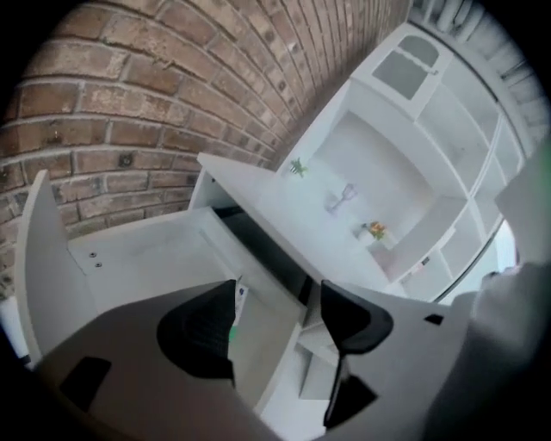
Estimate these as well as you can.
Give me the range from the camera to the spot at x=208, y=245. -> About 313 mm
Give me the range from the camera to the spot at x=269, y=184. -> About 340 mm
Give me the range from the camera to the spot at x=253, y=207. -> About 194 mm
